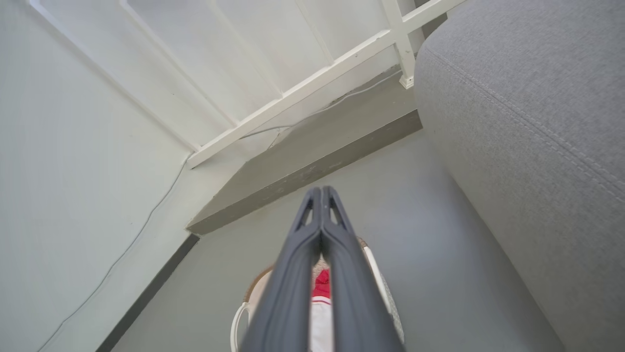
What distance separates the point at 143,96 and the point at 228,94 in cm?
30.1

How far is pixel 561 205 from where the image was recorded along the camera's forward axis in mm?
174

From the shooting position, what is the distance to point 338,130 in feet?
2.655

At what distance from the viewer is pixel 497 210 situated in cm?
27.1

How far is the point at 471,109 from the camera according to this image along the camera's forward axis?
26.8 centimetres

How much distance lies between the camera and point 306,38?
875mm

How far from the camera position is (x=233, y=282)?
717 mm

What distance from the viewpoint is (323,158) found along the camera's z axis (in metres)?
0.759

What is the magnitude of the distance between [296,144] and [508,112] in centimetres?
73.1

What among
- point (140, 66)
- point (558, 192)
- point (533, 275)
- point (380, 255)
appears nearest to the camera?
point (558, 192)

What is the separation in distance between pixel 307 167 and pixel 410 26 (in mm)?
497

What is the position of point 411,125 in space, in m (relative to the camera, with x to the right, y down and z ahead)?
(0.287, -0.143, 0.692)

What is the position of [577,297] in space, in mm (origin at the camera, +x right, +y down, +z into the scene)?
(218, 100, 183)

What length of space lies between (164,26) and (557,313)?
114.6 centimetres

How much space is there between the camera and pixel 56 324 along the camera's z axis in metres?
0.734

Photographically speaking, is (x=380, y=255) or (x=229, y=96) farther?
(x=229, y=96)

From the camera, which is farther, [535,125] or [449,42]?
[449,42]

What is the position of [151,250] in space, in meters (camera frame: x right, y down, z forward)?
(-0.610, 0.283, 0.884)

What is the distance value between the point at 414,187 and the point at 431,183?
3.9cm

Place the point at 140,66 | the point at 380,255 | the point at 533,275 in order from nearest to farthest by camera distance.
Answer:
the point at 533,275 → the point at 380,255 → the point at 140,66

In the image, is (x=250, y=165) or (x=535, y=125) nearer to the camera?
(x=535, y=125)

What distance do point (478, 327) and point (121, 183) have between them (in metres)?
1.022

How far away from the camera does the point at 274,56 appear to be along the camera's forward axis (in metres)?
0.911
